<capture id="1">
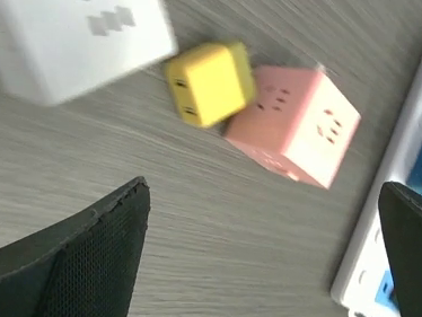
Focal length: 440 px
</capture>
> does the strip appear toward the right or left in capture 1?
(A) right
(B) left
A
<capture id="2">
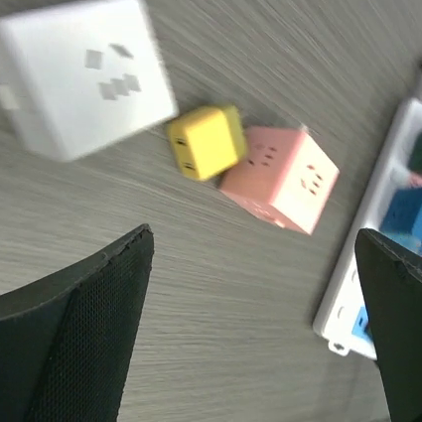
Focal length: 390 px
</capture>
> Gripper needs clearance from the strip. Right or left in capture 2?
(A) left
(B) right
A
